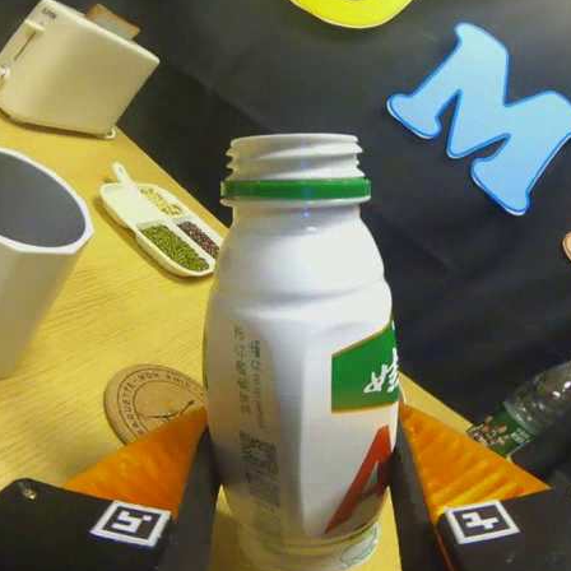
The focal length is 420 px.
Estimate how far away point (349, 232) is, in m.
0.099
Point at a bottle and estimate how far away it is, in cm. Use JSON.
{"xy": [303, 383], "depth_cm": 9.0}
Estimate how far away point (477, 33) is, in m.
0.697
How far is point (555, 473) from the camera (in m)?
0.662
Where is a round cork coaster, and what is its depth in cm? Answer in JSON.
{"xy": [151, 395], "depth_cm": 23.8}
